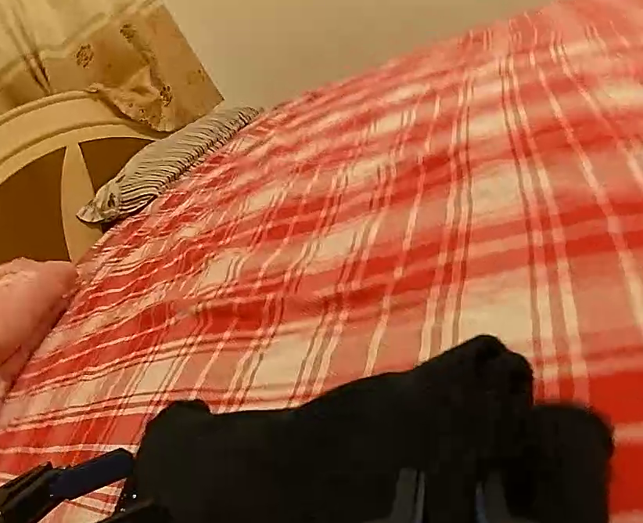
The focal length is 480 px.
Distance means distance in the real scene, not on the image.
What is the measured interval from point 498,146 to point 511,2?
185.4 centimetres

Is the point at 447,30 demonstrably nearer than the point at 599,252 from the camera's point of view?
No

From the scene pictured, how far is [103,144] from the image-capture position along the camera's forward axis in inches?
60.14

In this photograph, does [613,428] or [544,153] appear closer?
[613,428]

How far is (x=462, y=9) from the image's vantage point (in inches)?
75.81

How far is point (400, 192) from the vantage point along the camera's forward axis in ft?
1.620

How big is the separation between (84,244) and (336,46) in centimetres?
144.0

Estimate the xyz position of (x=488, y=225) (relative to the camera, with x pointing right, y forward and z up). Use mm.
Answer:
(126, 354, 30)

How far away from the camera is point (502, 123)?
1.652ft

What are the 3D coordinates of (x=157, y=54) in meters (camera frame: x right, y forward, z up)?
(-0.693, 1.741, 0.842)

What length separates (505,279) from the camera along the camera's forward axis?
11.33 inches

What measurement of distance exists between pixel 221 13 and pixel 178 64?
40.1 cm

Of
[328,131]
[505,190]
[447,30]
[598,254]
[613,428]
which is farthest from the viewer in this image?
[447,30]

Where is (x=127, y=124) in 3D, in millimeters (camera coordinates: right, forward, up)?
(-726, 1625, 520)

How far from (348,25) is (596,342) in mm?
2217

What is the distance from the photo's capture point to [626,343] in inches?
7.65

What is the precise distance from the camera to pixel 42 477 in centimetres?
24.2

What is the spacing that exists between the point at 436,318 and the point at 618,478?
16.2cm

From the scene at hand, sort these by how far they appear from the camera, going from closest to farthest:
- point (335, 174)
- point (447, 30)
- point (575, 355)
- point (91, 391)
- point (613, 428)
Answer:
point (613, 428)
point (575, 355)
point (91, 391)
point (335, 174)
point (447, 30)

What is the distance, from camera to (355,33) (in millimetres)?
2109

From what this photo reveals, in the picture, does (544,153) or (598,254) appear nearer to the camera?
(598,254)

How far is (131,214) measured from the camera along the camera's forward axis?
53.01 inches

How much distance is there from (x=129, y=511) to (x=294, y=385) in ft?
0.508
